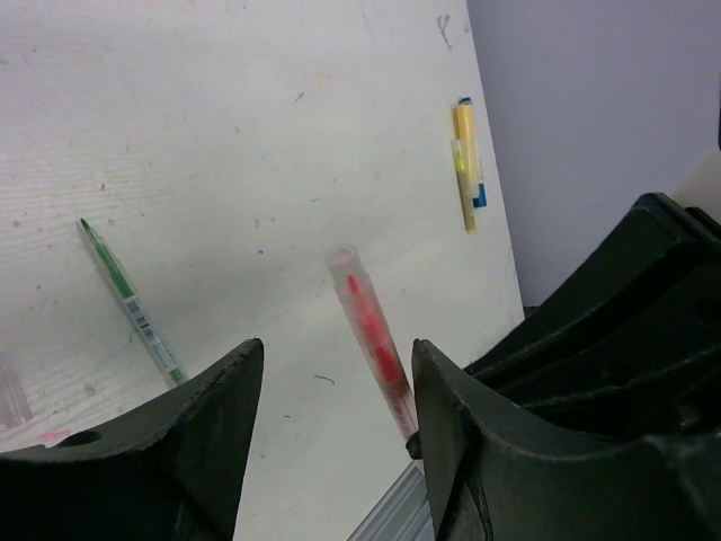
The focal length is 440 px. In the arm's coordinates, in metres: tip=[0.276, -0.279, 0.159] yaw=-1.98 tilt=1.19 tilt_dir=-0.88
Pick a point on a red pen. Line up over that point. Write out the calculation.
Red pen: pixel (389, 366)
Spot straight below the gripper: (343, 346)
Error right in the image: about 0.004 m
Error up in the image: about -0.006 m
Image right, in the arm's axes = (cos(yaw), sin(yaw)) = (cos(-1.98), sin(-1.98)) = (-0.398, -0.917)
Image up, in the arm's axes = (-sin(yaw), cos(yaw)) = (0.917, -0.398)
Move = error right * image right + error up * image up = 0.004 * (-0.398, -0.917) + (-0.006) * (0.917, -0.398) = (-0.007, -0.001) m
Target = tip + move = (0.276, -0.279) + (-0.007, -0.001) = (0.269, -0.280) m
Length of the move = sqrt((-0.007)^2 + (-0.001)^2) = 0.007 m
Already lined up (within 0.02 m)? 0.007 < 0.02, so yes
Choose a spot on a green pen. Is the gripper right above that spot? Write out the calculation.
Green pen: pixel (161, 354)
Spot straight below the gripper: (343, 346)
Error right in the image: about 0.006 m, ignoring height (the point only appears left of the landing spot because of the viewpoint)
Error up in the image: about -0.008 m
Image right, in the arm's axes = (cos(yaw), sin(yaw)) = (cos(-1.98), sin(-1.98)) = (-0.398, -0.917)
Image up, in the arm's axes = (-sin(yaw), cos(yaw)) = (0.917, -0.398)
Move = error right * image right + error up * image up = 0.006 * (-0.398, -0.917) + (-0.008) * (0.917, -0.398) = (-0.010, -0.002) m
Target = tip + move = (0.276, -0.279) + (-0.010, -0.002) = (0.266, -0.281) m
Length of the move = sqrt((-0.010)^2 + (-0.002)^2) = 0.010 m
Lined up (within 0.02 m)? 0.010 < 0.02, so yes
